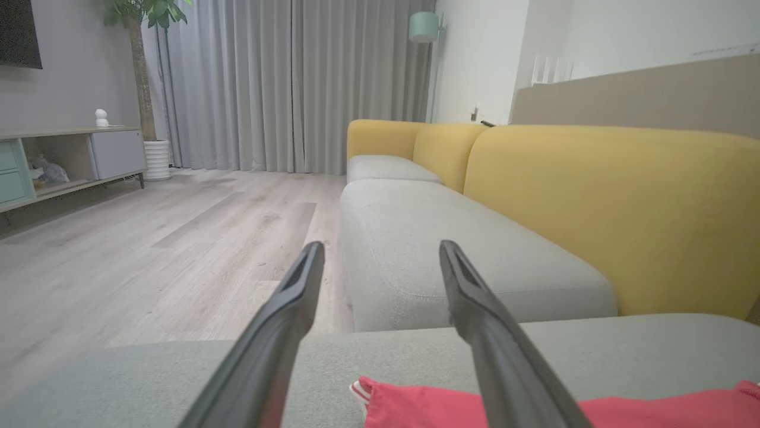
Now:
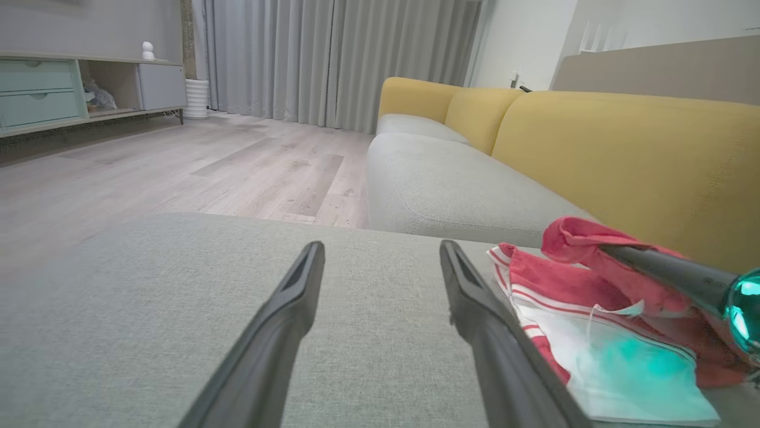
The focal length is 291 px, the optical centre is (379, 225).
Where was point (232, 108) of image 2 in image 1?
[197, 164]
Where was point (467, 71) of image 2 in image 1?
[427, 106]
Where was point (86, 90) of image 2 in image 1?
[34, 167]
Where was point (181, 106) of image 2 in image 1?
[140, 169]
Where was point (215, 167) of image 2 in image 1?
[178, 235]
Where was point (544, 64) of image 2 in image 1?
[500, 97]
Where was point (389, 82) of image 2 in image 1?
[354, 124]
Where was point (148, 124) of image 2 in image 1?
[106, 192]
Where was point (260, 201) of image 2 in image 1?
[230, 270]
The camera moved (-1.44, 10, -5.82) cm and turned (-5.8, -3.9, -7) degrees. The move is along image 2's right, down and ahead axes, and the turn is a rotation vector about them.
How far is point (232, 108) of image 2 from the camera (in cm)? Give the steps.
Same point in image 1: (197, 164)
Lens distortion: small
Without the rotation = (197, 164) rotated by (5.8, 3.9, 7) degrees = (229, 115)
Shift in y = 115 - 108 = 7 px, too small to triangulate
Depth by eye: about 338.8 cm
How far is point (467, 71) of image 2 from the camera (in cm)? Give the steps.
Same point in image 1: (427, 106)
Lens distortion: small
Without the rotation = (427, 106) rotated by (5.8, 3.9, 7) degrees = (467, 76)
Shift in y = 76 - 71 = 5 px, too small to triangulate
Depth by eye: about 323.8 cm
